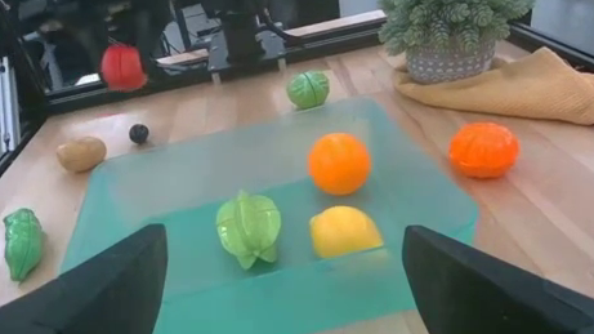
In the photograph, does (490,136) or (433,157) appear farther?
(433,157)

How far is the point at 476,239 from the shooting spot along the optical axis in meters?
0.322

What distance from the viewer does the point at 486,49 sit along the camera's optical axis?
0.458 meters

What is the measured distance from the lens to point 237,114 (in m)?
0.553

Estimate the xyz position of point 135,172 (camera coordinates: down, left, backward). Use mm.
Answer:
(4, 145, -363)

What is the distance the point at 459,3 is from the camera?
0.428 meters

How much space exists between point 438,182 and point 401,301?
3.18 inches

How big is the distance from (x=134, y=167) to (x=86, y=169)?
6.38 inches

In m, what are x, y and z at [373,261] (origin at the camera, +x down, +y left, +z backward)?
(0.051, -0.040, -0.232)

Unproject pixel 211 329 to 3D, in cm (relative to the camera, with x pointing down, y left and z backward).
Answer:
(9.5, 5.0, -23.9)

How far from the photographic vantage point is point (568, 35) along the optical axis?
2619 millimetres

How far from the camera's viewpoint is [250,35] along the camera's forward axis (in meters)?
0.641

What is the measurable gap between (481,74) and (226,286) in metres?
0.385

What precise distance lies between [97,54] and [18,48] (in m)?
0.308

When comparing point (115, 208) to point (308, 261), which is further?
point (115, 208)

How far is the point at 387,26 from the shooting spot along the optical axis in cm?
48.6

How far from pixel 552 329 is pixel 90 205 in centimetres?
31.7

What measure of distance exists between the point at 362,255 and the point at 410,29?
306 mm

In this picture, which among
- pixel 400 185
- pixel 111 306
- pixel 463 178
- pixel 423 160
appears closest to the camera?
pixel 111 306

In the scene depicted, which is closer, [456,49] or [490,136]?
[490,136]

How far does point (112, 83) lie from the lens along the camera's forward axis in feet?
1.280

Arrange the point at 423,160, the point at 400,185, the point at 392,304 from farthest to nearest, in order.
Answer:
the point at 400,185
the point at 423,160
the point at 392,304

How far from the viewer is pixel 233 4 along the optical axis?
1.989 ft
